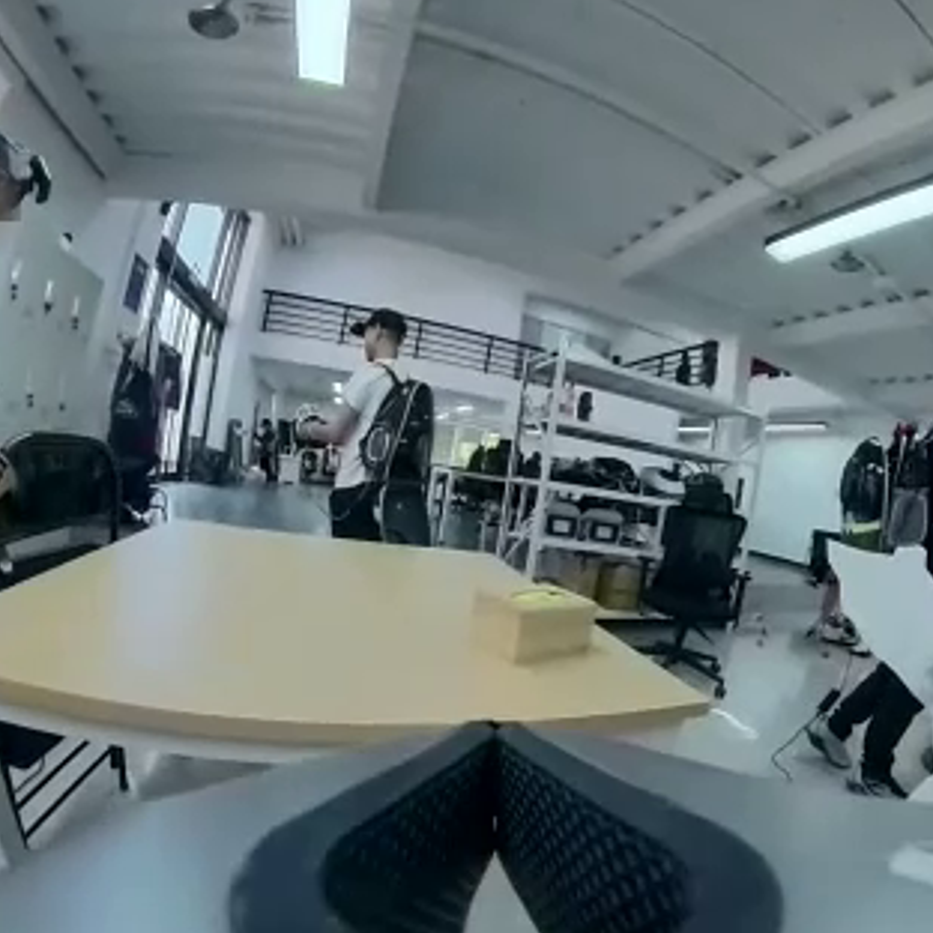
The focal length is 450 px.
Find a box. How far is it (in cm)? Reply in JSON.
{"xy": [536, 623], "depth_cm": 58.8}
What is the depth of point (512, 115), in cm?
173.5
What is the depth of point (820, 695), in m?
2.216
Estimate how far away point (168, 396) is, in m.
2.732
